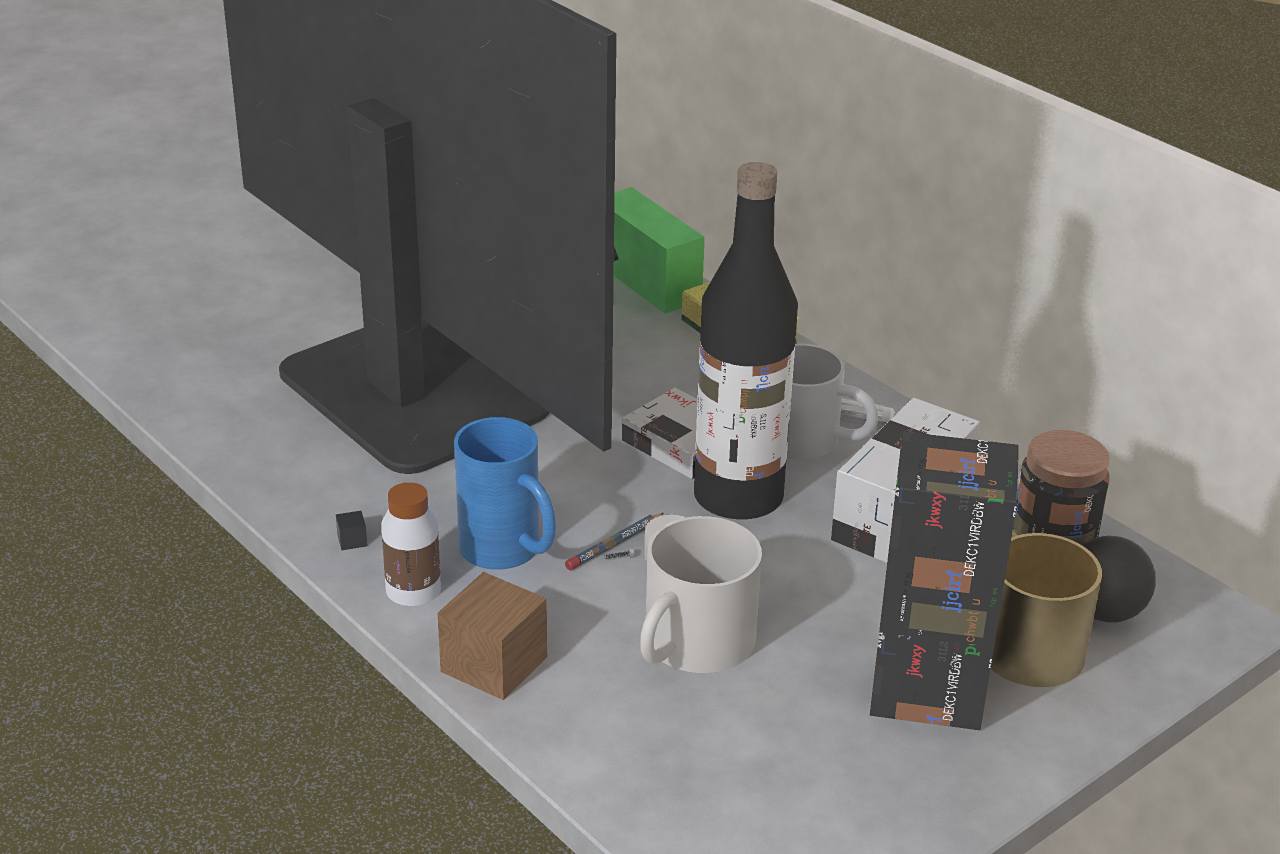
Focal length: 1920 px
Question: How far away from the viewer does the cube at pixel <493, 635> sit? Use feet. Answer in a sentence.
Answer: The camera is 4.5 ft from the cube at pixel <493, 635>.

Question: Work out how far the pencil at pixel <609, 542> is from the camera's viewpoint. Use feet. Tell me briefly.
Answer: Looks like 5.1 ft.

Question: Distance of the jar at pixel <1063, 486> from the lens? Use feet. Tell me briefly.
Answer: Maybe 4.8 ft.

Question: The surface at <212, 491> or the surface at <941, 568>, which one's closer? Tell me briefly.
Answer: Looks like the surface at <941, 568>.

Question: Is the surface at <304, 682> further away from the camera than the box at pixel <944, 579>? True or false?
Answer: true

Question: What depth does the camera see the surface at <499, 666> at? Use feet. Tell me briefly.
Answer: About 4.6 ft from the camera.

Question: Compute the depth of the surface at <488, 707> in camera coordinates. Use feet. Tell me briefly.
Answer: About 4.6 ft from the camera.

